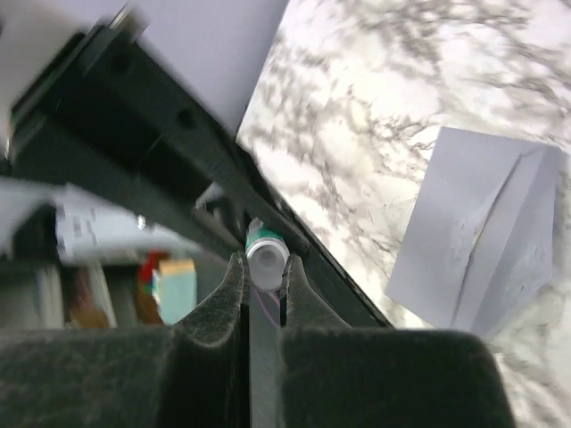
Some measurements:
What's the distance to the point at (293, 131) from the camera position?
It's 621mm away.

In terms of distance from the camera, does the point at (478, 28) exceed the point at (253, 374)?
Yes

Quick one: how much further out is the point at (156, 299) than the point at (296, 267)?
Looks like 941mm.

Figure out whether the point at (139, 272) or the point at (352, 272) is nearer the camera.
The point at (352, 272) is the nearer one.

